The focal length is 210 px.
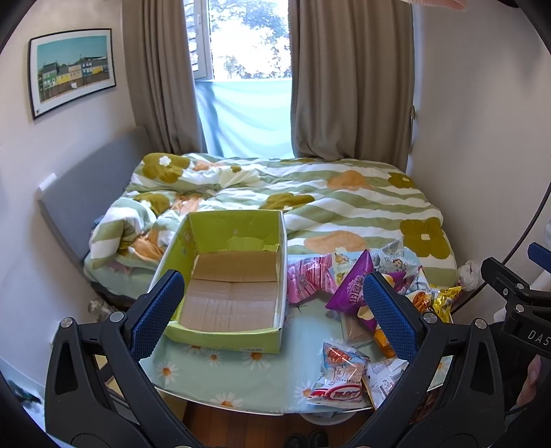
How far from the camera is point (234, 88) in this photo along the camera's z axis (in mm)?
1415

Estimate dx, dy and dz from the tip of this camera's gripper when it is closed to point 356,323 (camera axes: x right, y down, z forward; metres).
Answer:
(0.162, 0.188, 0.225)

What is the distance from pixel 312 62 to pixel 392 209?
1013mm

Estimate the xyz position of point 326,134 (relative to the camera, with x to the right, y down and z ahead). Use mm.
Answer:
(346, -502, 1307)

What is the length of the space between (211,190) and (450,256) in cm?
128.8

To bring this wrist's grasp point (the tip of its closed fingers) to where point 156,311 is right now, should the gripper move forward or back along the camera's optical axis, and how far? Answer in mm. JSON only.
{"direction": "back", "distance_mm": 51}

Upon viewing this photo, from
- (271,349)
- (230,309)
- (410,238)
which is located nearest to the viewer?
(271,349)

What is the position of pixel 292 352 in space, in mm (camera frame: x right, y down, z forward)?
(35, 276, 348)

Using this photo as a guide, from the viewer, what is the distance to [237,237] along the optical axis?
55.8cm

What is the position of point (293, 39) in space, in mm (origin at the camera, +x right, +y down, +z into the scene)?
(120, -1081, 1005)

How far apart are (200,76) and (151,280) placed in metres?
1.479

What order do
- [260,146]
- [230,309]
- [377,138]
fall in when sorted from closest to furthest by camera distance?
[230,309] < [377,138] < [260,146]

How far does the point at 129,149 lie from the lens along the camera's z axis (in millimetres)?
1234

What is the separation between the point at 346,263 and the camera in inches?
17.04

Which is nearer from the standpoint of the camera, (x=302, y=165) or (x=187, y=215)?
(x=187, y=215)

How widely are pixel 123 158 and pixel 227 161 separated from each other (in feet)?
2.540

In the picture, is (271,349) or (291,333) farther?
(291,333)

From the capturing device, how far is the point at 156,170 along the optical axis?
3.589 feet

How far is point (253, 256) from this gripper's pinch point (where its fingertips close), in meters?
0.432

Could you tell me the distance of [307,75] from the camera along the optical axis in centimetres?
113.9

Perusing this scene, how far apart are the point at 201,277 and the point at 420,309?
509 mm

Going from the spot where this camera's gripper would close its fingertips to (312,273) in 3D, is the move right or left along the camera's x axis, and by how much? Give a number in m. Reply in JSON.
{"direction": "right", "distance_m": 0.080}

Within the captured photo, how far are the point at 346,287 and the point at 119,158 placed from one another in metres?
1.508

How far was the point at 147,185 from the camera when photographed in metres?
1.079

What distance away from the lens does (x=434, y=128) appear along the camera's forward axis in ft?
3.252

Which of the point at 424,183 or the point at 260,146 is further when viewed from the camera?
the point at 260,146

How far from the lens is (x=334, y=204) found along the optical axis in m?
0.964
